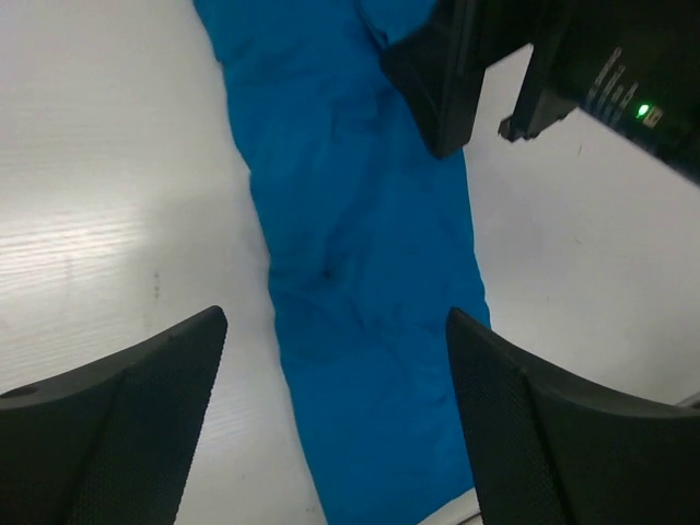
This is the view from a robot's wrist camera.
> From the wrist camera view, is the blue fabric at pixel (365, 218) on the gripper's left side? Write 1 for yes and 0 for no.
0
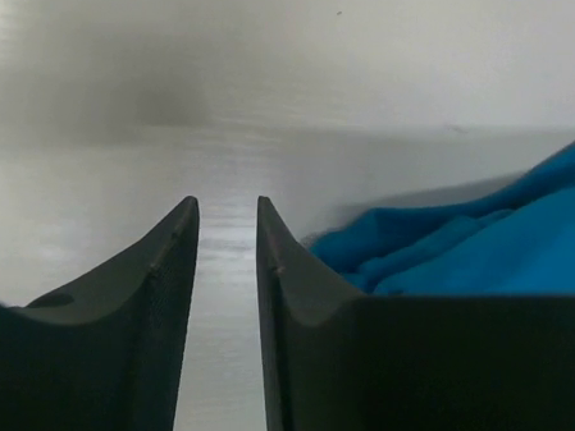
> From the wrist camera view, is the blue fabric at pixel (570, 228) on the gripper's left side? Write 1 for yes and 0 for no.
0
